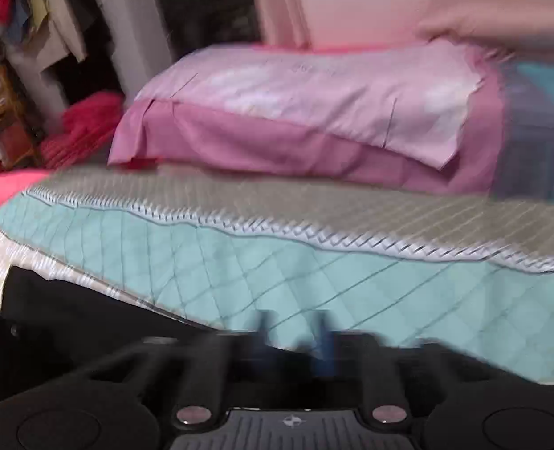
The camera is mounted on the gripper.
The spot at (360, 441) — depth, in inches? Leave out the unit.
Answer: 1.9
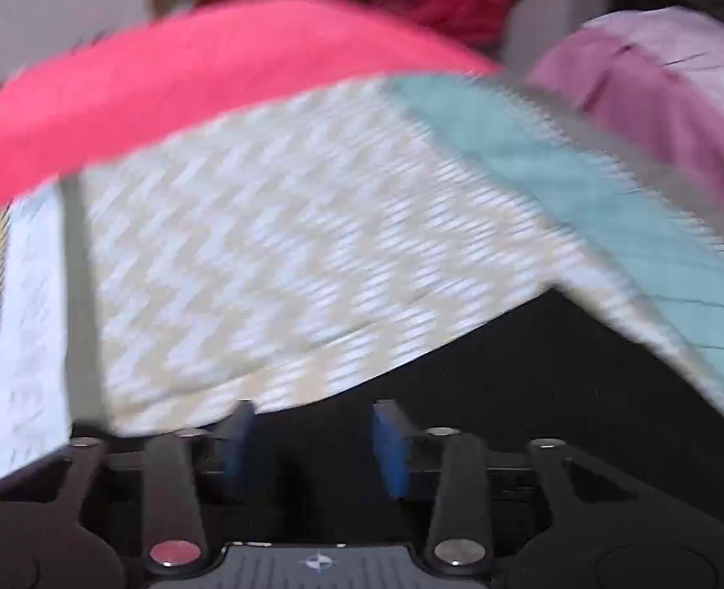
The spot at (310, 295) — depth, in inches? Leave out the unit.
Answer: 10.4
